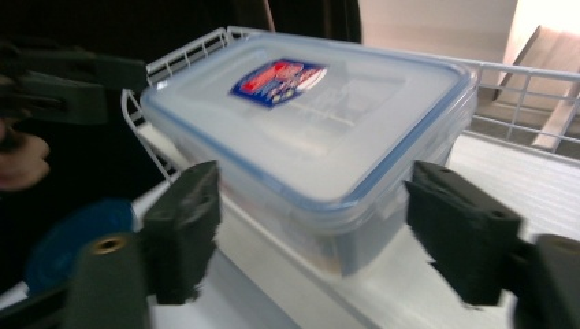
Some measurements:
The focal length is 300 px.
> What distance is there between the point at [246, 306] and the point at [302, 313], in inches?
3.0
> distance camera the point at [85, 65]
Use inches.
9.4
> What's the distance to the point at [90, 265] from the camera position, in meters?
0.061
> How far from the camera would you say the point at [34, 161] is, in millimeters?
223
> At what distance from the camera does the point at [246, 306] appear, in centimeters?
36.3
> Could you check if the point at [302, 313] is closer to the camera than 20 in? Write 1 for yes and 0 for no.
1
